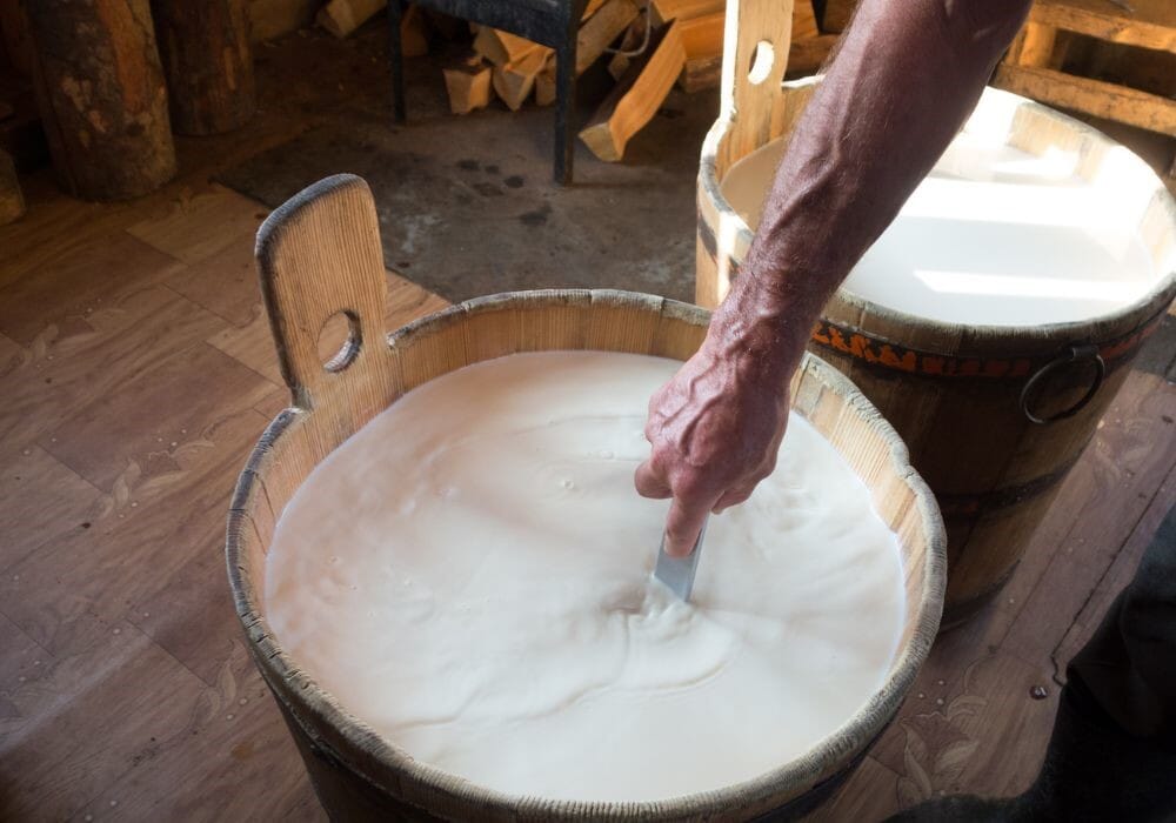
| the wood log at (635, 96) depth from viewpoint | 299 cm. |
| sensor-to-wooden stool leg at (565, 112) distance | 279 cm. |
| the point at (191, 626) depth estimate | 202 cm. |
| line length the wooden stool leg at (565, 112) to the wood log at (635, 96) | 25 cm. |
